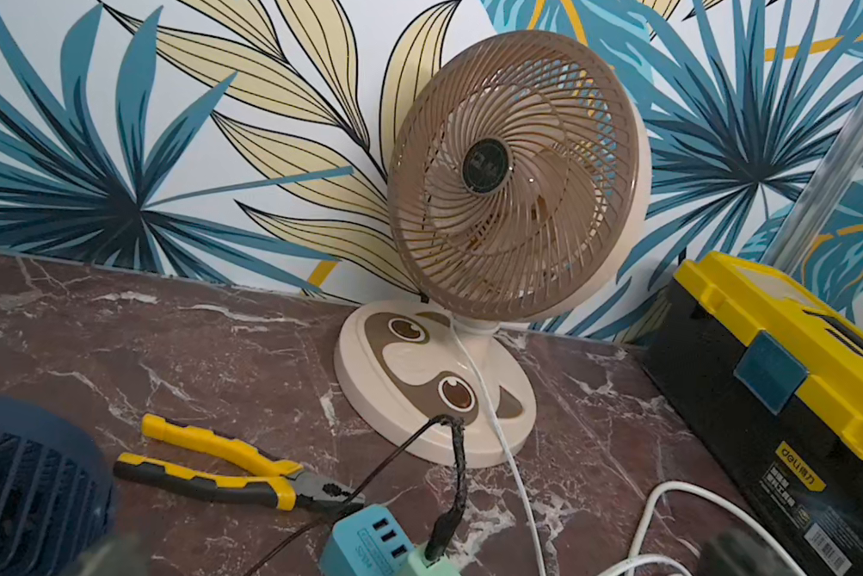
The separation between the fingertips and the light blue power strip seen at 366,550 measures 33 cm.
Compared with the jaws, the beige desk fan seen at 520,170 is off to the right.
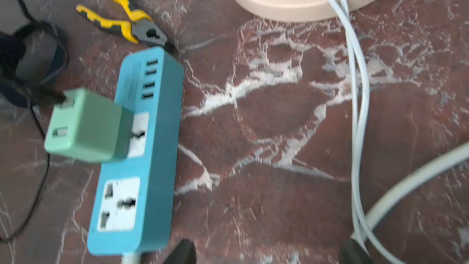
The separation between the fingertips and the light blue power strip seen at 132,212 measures 13 cm.
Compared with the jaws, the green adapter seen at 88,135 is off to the left.
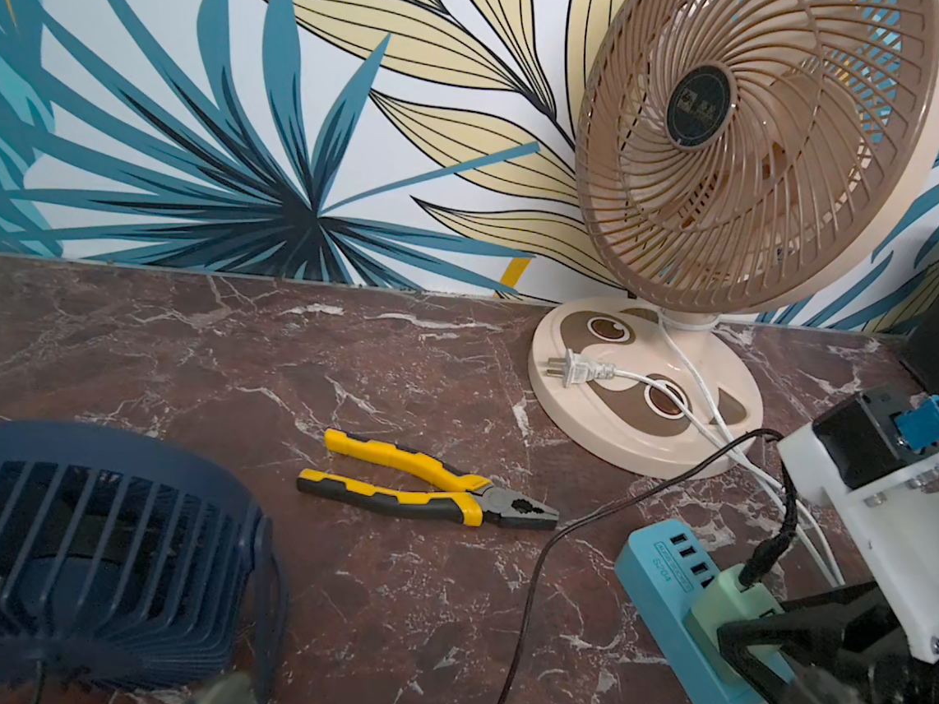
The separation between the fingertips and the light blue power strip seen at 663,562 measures 28 cm.
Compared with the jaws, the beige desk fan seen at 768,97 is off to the right.
